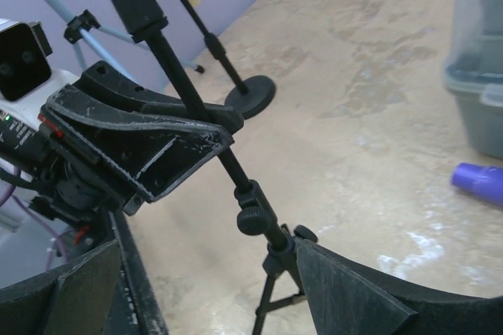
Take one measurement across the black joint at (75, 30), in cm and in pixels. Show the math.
True size ≈ 6.6 cm
Edges: (65, 38), (94, 17)
Size in pixels = √((94 − 65)² + (38 − 17)²) = 36 px
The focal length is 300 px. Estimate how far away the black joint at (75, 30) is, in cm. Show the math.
Distance = focal length × true size ÷ size in pixels = 300 × 6.6 ÷ 36 = 55.0 cm
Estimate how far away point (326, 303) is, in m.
0.106
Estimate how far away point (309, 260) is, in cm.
12.5
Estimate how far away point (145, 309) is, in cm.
44.1
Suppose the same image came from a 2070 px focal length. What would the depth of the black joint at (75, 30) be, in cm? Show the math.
Distance = focal length × true size ÷ size in pixels = 2070 × 6.6 ÷ 36 = 379.5 cm
